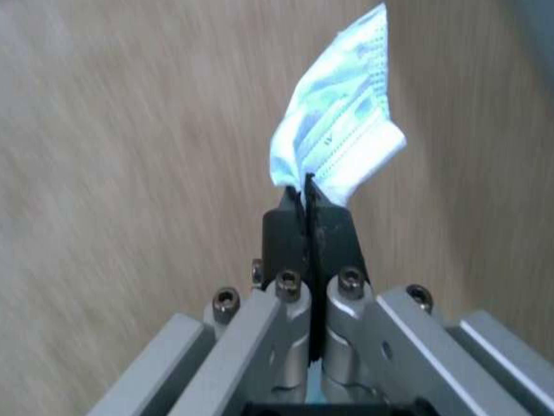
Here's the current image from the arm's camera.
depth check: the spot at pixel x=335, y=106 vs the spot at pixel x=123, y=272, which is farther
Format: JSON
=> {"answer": "spot at pixel x=123, y=272"}
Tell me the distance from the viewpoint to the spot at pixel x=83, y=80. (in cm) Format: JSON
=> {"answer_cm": 36.1}
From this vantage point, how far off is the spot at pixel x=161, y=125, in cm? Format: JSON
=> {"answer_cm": 33.0}
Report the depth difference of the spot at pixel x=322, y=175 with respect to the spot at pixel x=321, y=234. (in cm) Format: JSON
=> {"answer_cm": 3.3}
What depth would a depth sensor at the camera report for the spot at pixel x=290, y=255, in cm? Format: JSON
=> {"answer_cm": 10.7}
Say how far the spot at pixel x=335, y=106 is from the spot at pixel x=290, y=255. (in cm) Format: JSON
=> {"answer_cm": 6.5}
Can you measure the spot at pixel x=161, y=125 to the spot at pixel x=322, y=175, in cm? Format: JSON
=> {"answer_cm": 24.1}
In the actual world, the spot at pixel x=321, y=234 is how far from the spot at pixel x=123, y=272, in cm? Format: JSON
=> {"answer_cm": 23.5}
